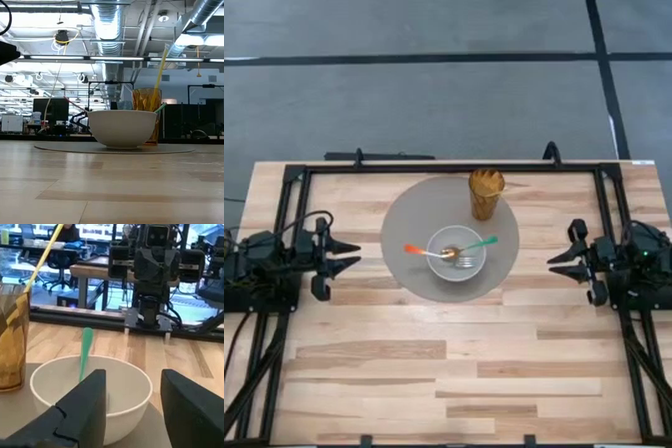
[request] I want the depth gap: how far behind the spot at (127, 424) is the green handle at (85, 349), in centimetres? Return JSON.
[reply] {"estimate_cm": 12}
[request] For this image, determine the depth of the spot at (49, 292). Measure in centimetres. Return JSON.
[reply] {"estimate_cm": 418}
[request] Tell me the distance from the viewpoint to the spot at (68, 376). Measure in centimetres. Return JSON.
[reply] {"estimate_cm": 41}
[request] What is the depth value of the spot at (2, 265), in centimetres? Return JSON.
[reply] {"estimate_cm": 432}
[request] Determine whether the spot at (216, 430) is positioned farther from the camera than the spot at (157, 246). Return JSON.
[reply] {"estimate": false}
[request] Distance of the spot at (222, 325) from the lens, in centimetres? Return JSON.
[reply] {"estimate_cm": 82}
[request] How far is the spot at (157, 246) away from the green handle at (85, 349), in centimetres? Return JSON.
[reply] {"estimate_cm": 29}
